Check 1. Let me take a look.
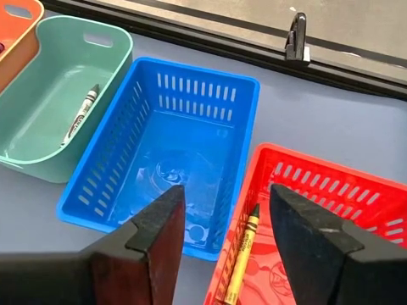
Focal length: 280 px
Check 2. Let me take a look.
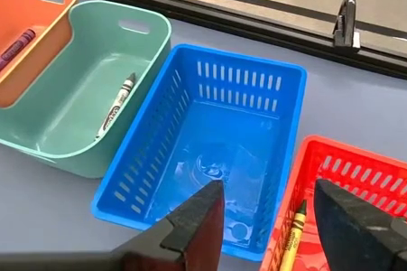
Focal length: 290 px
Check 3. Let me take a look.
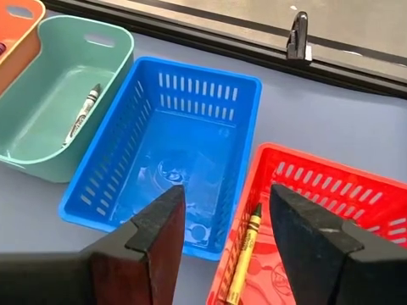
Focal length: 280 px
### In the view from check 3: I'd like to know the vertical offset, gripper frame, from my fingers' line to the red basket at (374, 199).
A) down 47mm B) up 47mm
A) down 47mm

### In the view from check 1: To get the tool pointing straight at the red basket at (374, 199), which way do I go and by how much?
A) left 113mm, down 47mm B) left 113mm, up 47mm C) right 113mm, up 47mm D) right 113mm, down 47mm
D) right 113mm, down 47mm

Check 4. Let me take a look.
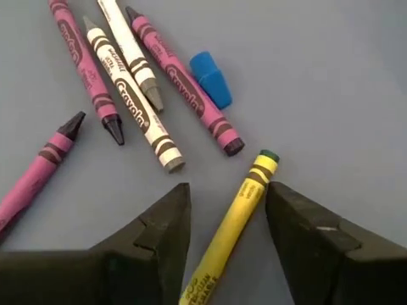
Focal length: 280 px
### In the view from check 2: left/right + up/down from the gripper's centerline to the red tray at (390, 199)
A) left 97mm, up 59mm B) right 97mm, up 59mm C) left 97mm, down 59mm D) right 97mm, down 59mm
D) right 97mm, down 59mm

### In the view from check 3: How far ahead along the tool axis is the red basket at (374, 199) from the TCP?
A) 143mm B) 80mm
B) 80mm

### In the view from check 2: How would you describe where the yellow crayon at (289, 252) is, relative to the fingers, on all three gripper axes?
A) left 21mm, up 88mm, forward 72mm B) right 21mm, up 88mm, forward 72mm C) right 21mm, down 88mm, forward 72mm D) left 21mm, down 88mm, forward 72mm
C) right 21mm, down 88mm, forward 72mm

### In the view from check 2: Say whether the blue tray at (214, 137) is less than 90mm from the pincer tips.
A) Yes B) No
B) No

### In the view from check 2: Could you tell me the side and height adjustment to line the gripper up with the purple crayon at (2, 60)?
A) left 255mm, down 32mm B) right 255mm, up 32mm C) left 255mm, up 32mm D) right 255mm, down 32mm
C) left 255mm, up 32mm

